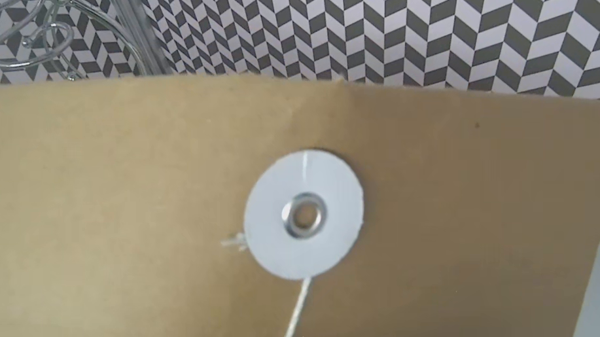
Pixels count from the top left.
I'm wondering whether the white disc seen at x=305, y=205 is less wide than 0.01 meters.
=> no
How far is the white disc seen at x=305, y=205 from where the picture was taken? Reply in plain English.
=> In camera coordinates, the white disc seen at x=305, y=205 has a depth of 0.08 meters.
